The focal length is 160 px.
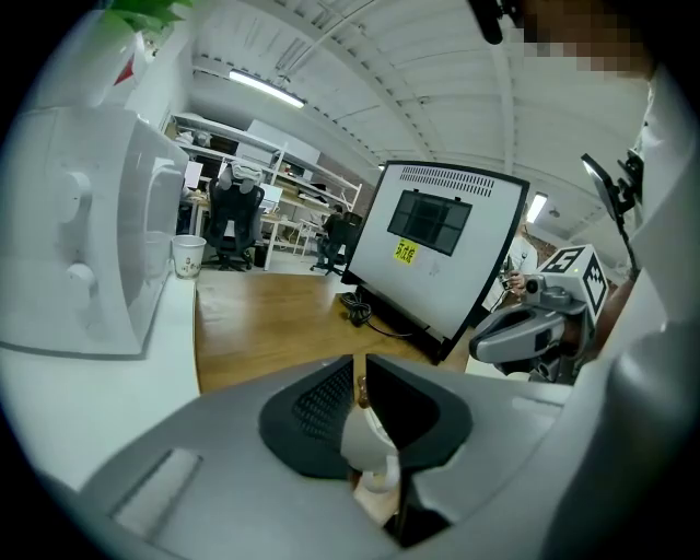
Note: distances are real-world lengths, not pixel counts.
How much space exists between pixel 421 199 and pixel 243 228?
1.654 metres

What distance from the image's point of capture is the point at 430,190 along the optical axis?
1.275ft

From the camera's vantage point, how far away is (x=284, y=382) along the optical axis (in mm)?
66

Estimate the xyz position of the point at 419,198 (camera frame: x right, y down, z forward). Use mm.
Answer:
(180, -222, 411)

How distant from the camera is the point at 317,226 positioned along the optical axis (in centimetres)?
309.5

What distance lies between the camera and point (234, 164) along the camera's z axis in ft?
3.383

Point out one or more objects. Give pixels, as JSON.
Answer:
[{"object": "white container", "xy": [366, 438]}]

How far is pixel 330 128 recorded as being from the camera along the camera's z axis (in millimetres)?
2590

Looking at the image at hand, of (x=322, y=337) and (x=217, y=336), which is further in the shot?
(x=322, y=337)

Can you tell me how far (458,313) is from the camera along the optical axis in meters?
0.340

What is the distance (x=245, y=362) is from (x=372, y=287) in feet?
1.295

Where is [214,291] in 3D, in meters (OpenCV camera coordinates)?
(-0.322, 0.029, 0.316)

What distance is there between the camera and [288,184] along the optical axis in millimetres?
2578

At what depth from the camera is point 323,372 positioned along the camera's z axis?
0.080m

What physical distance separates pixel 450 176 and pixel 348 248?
2.317 metres

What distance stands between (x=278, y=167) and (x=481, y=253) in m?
3.062

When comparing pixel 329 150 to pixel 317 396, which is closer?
pixel 317 396

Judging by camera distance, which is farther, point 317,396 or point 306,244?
point 306,244
